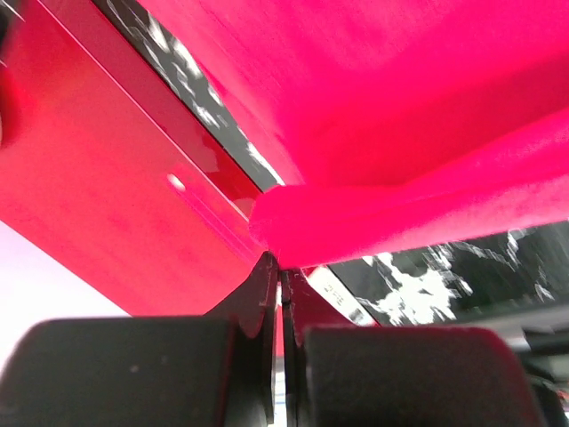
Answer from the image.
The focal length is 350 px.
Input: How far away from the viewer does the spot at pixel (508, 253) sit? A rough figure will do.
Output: 21 cm
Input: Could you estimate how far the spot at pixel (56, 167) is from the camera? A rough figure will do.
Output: 25 cm
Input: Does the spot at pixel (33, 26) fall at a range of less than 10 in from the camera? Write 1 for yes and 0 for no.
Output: 1
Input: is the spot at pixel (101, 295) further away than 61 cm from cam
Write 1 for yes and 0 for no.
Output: 0
